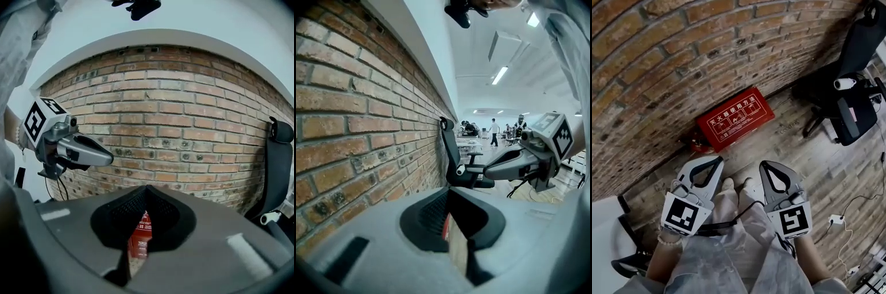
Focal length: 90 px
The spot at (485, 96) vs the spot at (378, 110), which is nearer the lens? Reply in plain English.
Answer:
Should be the spot at (378, 110).
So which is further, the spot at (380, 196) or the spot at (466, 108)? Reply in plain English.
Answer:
That's the spot at (466, 108).
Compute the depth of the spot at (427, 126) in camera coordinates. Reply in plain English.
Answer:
The camera is 0.718 metres from the spot at (427, 126).
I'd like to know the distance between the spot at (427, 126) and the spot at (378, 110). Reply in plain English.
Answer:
Best guess: 0.472 metres.
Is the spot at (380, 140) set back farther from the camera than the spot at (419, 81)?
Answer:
No
